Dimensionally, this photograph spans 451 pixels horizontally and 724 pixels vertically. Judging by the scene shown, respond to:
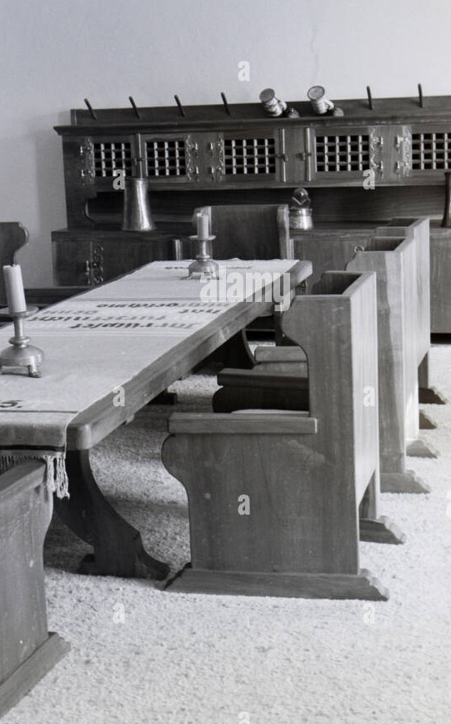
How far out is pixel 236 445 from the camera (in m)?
3.08

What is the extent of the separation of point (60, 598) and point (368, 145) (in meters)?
3.97

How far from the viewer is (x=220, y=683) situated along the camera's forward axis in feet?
8.79

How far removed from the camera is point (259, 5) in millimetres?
6807

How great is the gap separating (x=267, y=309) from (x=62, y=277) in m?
2.85

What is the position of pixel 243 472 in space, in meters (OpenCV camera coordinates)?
(0.05, 0.31, 3.10)

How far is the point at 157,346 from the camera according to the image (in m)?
3.36

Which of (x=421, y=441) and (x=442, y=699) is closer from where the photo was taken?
(x=442, y=699)

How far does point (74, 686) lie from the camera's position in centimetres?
269

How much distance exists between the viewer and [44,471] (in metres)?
2.69

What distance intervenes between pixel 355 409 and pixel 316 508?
0.97 feet

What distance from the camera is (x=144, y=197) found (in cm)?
666

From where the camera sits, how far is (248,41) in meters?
6.88

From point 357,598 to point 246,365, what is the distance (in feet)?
7.91

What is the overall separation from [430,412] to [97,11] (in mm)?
3722

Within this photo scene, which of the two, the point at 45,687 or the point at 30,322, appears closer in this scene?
the point at 45,687

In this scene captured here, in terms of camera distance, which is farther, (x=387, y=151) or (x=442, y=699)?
(x=387, y=151)

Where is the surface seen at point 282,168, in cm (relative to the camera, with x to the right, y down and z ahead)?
(34, -115, 655)

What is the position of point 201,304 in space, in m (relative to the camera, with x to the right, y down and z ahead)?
(-0.09, -0.21, 4.05)

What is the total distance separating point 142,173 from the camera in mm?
6731

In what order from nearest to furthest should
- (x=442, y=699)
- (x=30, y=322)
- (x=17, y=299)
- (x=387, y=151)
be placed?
1. (x=442, y=699)
2. (x=17, y=299)
3. (x=30, y=322)
4. (x=387, y=151)

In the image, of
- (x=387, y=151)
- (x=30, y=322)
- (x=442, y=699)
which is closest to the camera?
(x=442, y=699)

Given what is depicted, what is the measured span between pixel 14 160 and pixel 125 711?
5.48m
